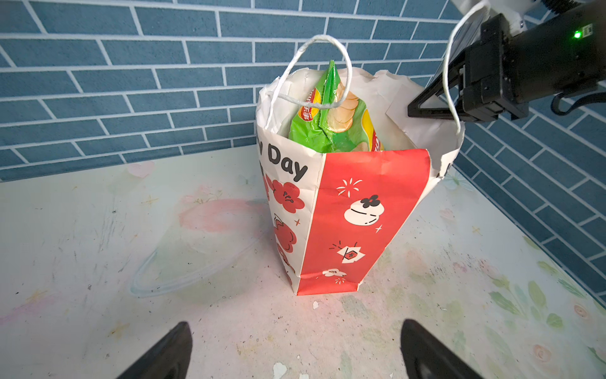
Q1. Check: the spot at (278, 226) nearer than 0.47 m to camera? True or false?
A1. true

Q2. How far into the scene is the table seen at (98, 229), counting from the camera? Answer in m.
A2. 0.378 m

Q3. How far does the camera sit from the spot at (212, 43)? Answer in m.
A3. 0.395 m

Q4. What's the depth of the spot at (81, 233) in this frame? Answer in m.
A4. 0.372 m

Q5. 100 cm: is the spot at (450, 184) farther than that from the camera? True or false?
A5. false

